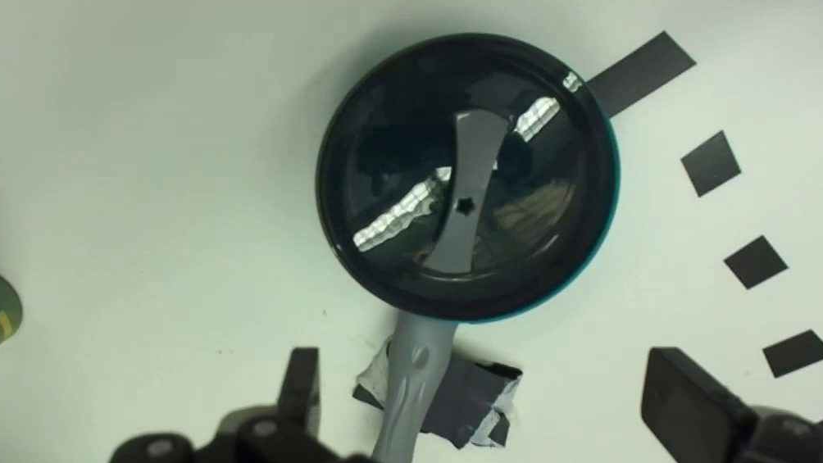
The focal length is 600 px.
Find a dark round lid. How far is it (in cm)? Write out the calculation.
Location: (466, 177)
Edge pixels: (317, 177), (616, 177)
Apparent size = 616 - 317 = 299 px
Actual size: about 11.3 cm
Depth = focal length * actual size / apparent size = 600 * 11.3 / 299 = 22.7 cm
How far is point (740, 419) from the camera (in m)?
0.123
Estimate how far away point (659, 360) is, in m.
0.149
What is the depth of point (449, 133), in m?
0.220
